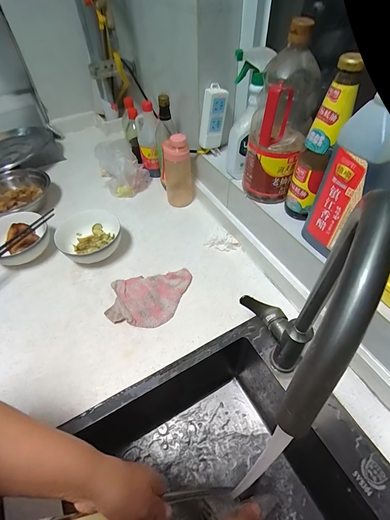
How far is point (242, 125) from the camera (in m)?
0.54
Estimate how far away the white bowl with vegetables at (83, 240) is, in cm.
66.6
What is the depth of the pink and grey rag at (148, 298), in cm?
58.8
